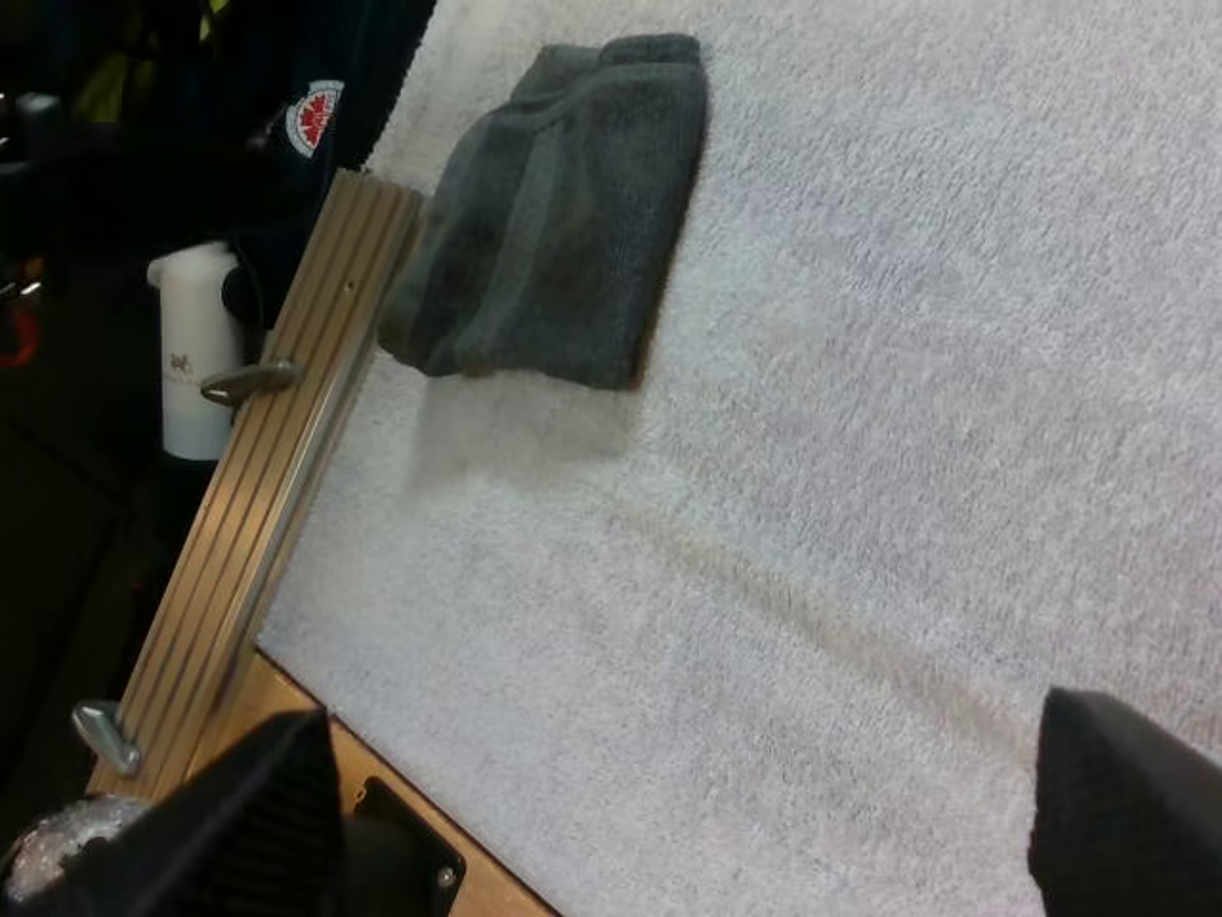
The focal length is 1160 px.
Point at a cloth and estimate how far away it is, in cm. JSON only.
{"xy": [537, 268], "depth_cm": 55.7}
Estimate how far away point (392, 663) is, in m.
0.625
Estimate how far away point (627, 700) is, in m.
0.516
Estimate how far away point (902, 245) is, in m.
0.469
